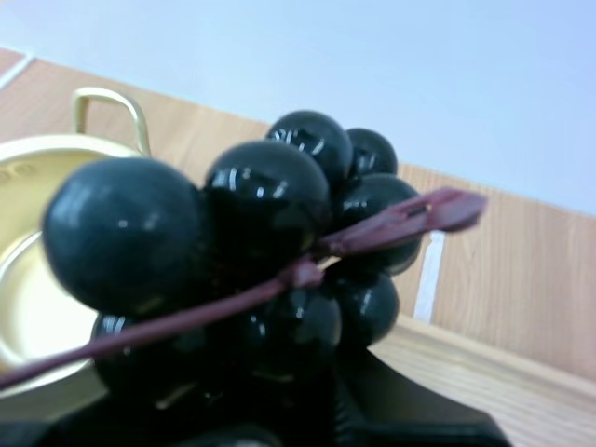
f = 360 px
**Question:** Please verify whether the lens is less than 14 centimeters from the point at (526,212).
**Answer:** nope

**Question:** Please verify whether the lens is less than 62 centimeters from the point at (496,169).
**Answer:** yep

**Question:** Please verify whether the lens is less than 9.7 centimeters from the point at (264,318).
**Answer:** yep

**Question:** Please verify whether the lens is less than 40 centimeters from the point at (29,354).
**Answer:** yep

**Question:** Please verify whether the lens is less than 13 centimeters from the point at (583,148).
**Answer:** nope

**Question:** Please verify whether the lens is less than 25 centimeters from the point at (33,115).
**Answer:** nope

